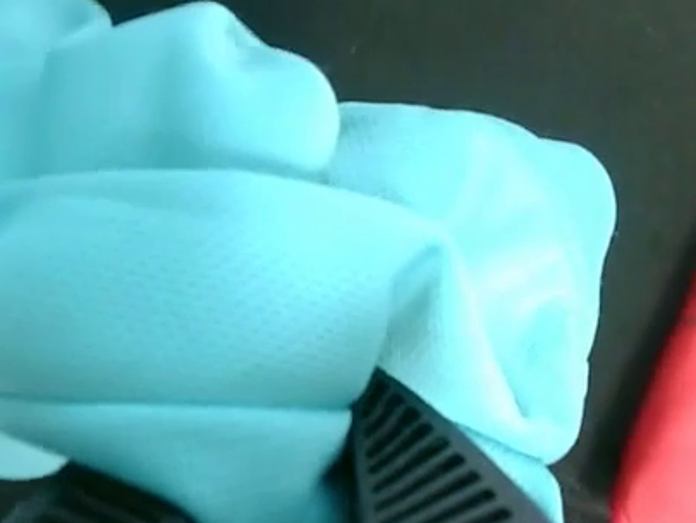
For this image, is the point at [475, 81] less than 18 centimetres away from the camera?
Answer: No.
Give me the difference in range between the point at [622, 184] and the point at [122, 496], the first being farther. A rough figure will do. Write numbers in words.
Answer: Twenty-six centimetres.
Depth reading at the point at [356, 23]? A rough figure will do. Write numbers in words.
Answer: Thirty-six centimetres.
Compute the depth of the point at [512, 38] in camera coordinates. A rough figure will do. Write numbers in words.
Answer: Thirty-seven centimetres.
